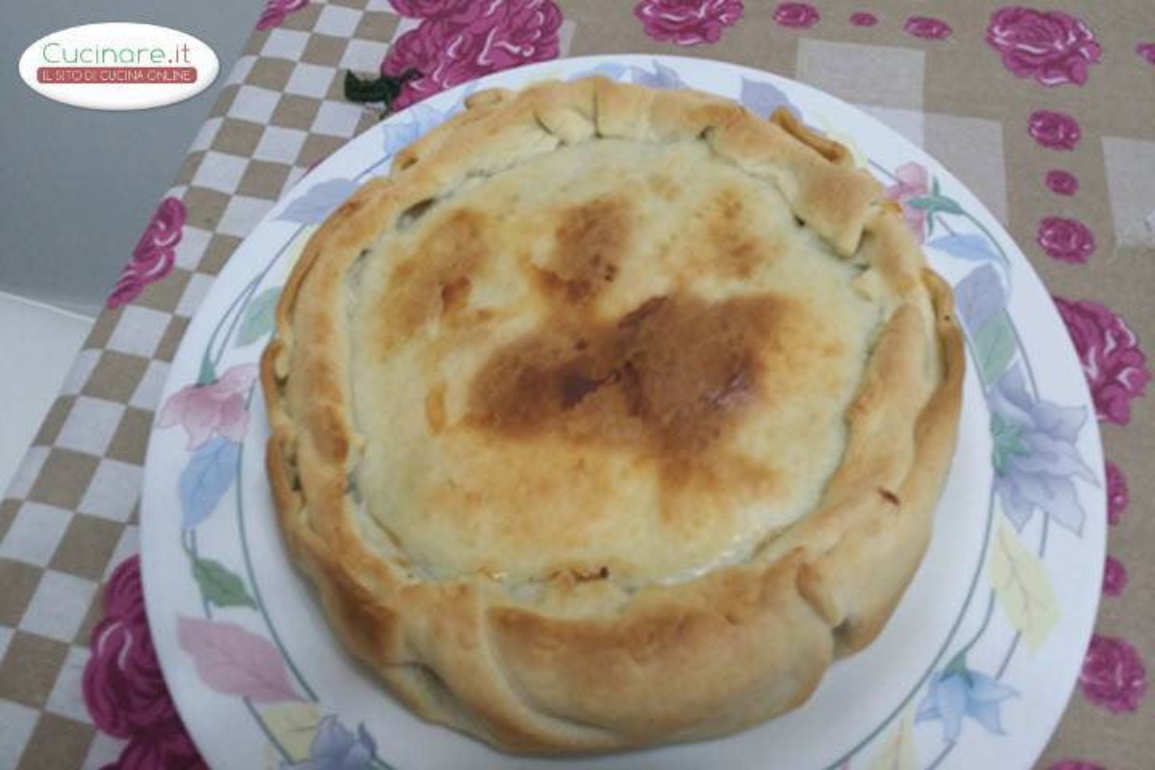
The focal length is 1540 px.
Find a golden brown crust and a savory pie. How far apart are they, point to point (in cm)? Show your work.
Golden brown crust: pixel (603, 623), depth: about 44.5 cm
Savory pie: pixel (613, 416), depth: about 47.7 cm
Offset in the image plane: about 5.9 cm
Depth offset = 47.7 - 44.5 = 3.2 cm
Straight-line distance = sqrt(offset in the image plane^2 + depth offset^2) = sqrt(5.9^2 + 3.2^2) = 6.7 cm
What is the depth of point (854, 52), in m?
0.681
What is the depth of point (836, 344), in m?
0.493
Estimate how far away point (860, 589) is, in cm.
44.9
